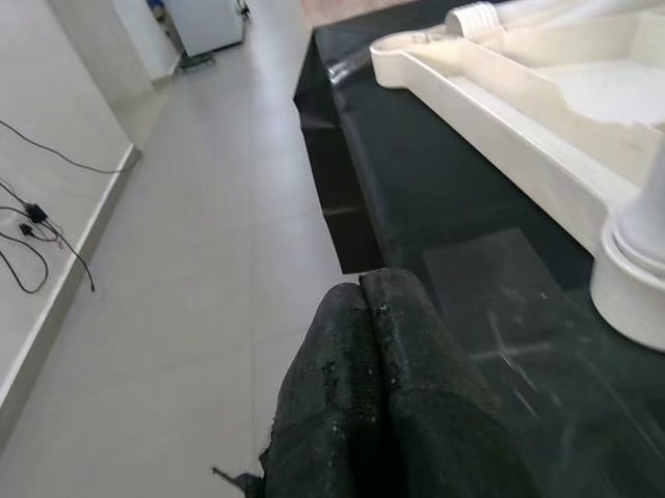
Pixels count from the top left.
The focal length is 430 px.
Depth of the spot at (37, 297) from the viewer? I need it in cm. Approximately 127.4 cm
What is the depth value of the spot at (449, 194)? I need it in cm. Approximately 26.0 cm
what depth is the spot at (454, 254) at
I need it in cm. Approximately 22.4 cm
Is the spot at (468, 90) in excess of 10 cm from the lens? Yes
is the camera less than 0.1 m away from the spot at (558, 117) No
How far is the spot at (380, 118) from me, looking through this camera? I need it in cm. Approximately 35.2 cm
